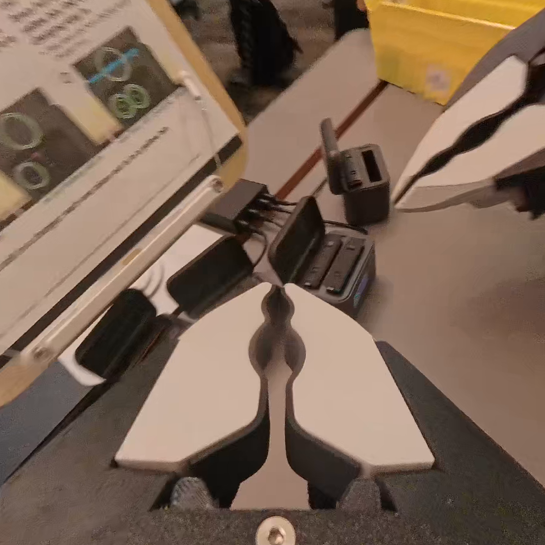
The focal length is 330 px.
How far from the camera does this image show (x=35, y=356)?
226 millimetres

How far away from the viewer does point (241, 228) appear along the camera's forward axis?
416 millimetres

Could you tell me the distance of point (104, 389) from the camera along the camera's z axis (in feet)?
1.079

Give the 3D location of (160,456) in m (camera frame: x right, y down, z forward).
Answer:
(-0.022, 0.036, 0.061)

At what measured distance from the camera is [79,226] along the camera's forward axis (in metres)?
0.256

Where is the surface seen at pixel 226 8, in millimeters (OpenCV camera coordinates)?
(-489, -2803, 3952)

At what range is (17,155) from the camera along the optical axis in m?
0.238

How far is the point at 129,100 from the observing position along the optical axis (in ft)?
0.916

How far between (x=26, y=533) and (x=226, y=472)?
3.3 centimetres

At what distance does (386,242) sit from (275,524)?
0.332 m

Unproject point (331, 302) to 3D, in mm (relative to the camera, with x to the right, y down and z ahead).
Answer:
(48, 26, 263)

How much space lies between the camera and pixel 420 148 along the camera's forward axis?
0.216 metres

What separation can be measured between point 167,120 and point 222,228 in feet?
0.519

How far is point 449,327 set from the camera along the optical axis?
0.892 feet

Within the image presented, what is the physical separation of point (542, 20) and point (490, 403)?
0.231m

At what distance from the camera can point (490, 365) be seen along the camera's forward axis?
0.243m
